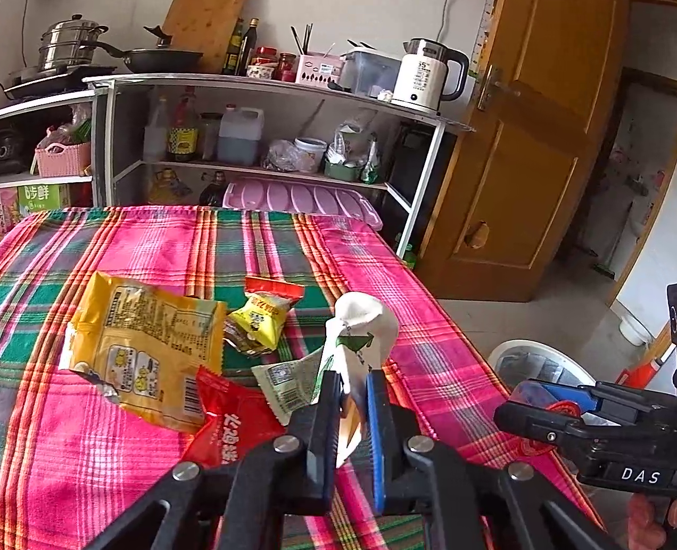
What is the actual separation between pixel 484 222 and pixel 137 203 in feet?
4.54

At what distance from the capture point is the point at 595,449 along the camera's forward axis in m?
0.10

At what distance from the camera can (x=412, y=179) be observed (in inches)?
46.50

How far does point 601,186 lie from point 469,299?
2.25 meters

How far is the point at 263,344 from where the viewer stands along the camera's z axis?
0.26 m

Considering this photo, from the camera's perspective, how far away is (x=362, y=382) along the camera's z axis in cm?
12.4

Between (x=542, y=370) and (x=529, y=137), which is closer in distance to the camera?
(x=542, y=370)

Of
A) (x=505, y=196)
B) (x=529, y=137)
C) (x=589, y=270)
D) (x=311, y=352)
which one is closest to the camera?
(x=311, y=352)

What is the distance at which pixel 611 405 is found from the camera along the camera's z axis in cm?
15.1

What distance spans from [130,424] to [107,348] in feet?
0.17

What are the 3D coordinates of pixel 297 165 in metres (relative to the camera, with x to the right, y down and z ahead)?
(-0.153, -0.405, 1.158)

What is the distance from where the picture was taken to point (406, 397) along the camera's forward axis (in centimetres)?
24.2

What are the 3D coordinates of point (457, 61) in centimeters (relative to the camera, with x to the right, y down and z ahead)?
(35.2, -66.0, 79.9)

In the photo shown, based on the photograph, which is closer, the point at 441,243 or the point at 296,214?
the point at 296,214

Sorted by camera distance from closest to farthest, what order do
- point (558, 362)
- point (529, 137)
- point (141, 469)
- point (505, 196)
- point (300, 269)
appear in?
point (141, 469)
point (300, 269)
point (558, 362)
point (529, 137)
point (505, 196)

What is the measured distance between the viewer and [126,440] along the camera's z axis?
0.16 metres

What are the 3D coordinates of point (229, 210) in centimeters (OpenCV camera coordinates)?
(-16.1, -9.6, 46.0)

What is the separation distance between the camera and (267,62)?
3.283 feet

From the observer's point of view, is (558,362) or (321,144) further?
(321,144)

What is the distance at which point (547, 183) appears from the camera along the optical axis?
1.17 meters

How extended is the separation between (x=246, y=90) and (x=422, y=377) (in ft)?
3.99

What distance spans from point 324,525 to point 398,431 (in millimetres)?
123

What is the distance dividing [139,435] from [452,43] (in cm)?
162.0
